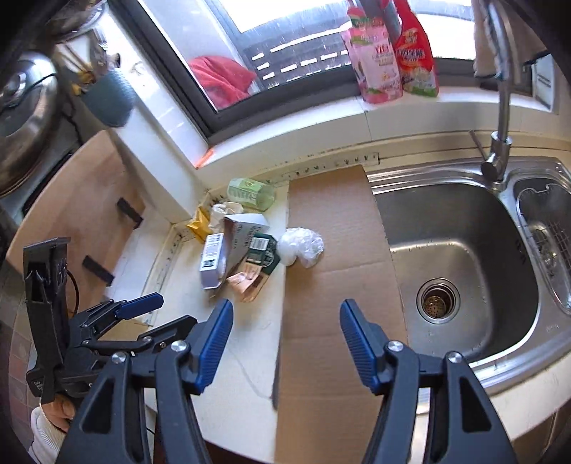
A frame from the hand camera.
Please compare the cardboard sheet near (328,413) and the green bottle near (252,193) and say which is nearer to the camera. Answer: the cardboard sheet
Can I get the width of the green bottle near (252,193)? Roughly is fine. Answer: roughly 6 cm
